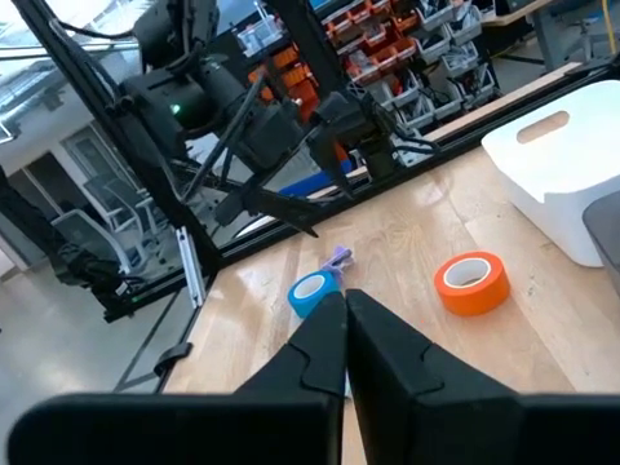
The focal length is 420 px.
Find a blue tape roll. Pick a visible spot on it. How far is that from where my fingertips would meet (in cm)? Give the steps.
Where the fingertips would meet: pixel (341, 305), depth ≈ 10.9 cm
Blue tape roll: pixel (315, 284), depth ≈ 50.4 cm
Forward = object depth − fingertip depth = 50.4 − 10.9 = 39.5 cm
Right of the fingertips ≈ 0.7 cm
Down from the fingertips ≈ 4.3 cm
Straight-line distance = √(forward² + right² + down²) = √(39.5² + 0.7² + 4.3²) = 39.7 cm
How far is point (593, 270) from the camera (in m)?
0.339
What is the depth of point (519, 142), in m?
0.465
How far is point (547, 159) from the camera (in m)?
0.454
